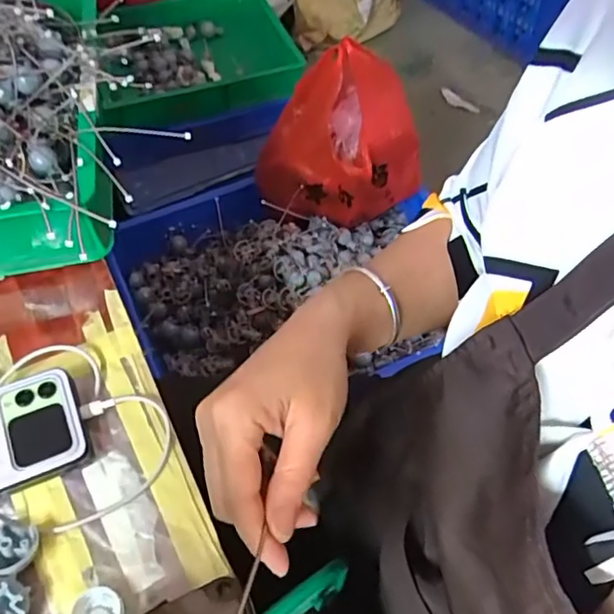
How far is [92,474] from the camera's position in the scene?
42.4cm

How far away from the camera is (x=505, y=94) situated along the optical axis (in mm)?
2245

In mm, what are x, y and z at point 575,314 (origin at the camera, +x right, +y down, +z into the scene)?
(112, 3, 241)

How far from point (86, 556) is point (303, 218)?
754mm

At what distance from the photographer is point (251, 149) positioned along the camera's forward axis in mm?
1423

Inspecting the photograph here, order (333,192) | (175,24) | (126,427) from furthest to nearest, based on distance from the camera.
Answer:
(175,24) → (333,192) → (126,427)

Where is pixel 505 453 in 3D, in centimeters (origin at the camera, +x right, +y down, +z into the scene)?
(8.9, 6.6, 26.1)

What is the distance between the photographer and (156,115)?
3.776 feet

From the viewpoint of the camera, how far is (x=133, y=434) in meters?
0.450

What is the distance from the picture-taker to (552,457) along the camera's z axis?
0.245 metres

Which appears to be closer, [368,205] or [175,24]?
[368,205]

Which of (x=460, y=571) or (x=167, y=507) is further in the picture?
(x=167, y=507)

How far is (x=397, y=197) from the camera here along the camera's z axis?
1.102 meters

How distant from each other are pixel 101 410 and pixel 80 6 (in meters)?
0.565

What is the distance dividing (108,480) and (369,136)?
73.8 cm

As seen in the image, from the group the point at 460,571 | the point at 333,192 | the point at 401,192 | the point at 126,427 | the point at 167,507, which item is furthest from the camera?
the point at 401,192

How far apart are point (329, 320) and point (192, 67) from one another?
1.227m

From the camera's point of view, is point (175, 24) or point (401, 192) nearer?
point (401, 192)

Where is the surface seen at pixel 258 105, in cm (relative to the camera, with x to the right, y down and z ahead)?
(-10.9, -44.7, 128.1)

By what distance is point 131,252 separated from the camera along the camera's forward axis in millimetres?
1104

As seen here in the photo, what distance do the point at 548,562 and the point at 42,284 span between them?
0.481m

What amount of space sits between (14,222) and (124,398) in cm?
17.5

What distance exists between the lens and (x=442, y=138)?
2036 millimetres
